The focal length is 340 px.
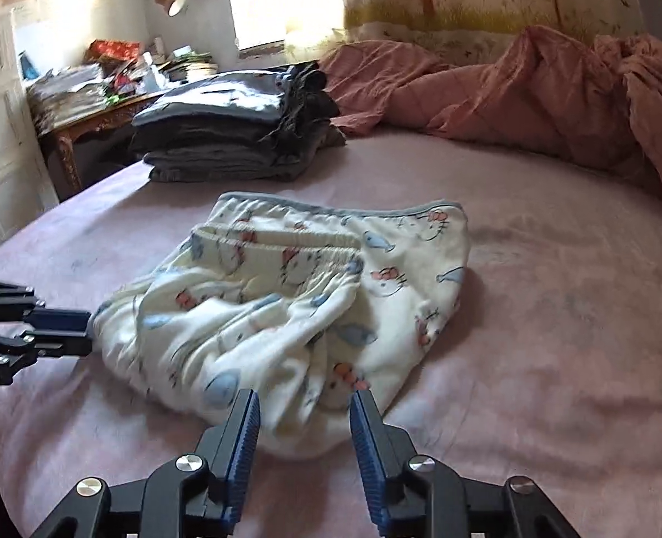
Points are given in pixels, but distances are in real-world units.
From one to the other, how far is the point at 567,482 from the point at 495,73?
71.7cm

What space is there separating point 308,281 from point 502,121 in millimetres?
616

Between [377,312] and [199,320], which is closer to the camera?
[199,320]

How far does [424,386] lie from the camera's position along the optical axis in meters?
0.17

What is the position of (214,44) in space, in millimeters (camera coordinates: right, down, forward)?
(-568, -1197, 1427)

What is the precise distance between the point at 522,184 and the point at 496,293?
31.5 centimetres

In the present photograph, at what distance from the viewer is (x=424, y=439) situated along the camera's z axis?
0.472 ft

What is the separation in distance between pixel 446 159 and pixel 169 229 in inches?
18.17

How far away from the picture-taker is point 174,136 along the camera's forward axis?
511mm

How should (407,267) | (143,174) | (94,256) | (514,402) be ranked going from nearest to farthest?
(514,402) < (407,267) < (94,256) < (143,174)

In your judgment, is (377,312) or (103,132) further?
(103,132)

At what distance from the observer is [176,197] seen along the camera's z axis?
0.50m

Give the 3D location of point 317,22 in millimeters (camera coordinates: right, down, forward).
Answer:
(-30, -1033, 1148)

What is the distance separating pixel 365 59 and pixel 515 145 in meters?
0.48

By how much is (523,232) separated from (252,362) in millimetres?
317

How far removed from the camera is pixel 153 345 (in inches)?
6.69

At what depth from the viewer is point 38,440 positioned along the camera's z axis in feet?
0.46

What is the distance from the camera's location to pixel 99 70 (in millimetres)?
1002

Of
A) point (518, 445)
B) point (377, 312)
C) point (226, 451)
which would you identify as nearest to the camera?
point (226, 451)

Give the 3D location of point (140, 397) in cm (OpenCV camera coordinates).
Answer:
(-11.7, 7.7, 17.6)

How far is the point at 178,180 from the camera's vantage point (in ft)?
1.92

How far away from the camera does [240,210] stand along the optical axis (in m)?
0.35

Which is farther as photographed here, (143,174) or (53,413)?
(143,174)
